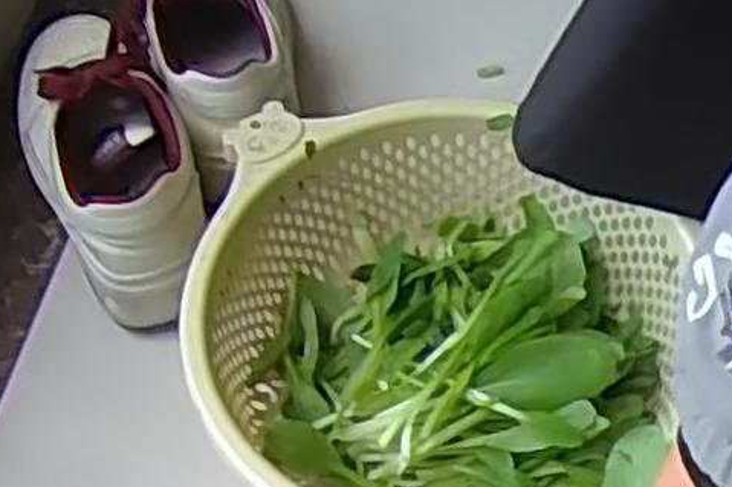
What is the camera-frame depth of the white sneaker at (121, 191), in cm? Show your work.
Edges: (30, 45), (177, 318)
Actual size across the view ~ 21.1 cm
Size in the image = sqrt((177 - 30)**2 + (318 - 45)**2) = 310 px
Focal length ~ 1090 px
Distance = focal length * actual size / size in the image = 1090 * 21.1 / 310 = 74.2 cm
